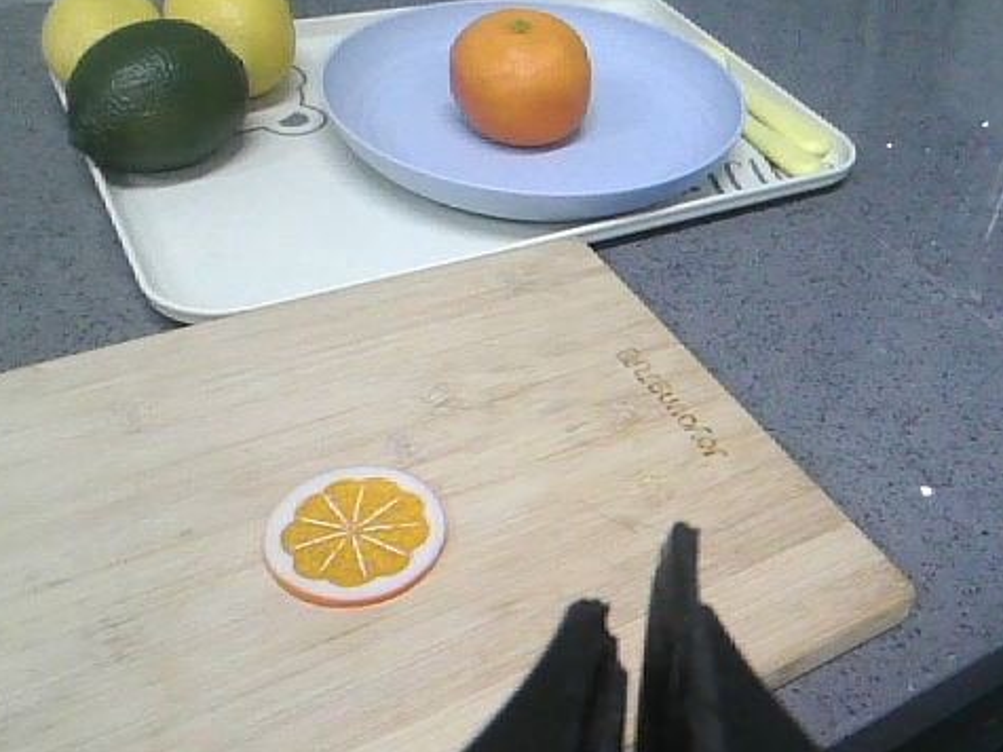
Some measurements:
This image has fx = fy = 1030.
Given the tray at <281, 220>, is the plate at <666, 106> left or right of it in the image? right
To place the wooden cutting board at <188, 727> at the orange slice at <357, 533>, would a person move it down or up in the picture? up
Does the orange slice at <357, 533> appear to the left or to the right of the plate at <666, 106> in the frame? left
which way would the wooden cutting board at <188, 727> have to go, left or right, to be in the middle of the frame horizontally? right
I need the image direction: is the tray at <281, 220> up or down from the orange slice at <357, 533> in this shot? up
